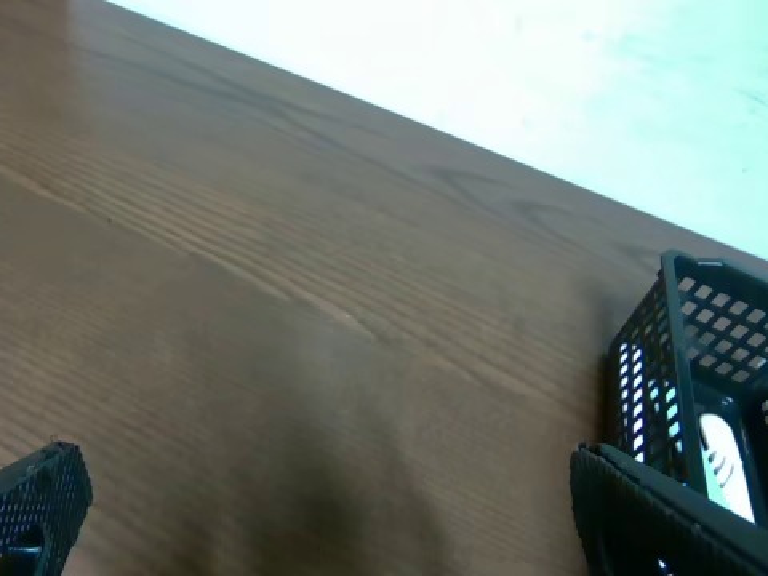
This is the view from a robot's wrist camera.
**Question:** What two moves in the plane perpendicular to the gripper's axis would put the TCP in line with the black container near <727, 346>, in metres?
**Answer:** Right by 0.287 m, down by 0.126 m

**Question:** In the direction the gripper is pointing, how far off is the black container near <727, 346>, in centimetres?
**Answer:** 24.1 cm

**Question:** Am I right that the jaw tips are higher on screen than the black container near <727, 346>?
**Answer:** No

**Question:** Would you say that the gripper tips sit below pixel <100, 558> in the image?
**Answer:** No

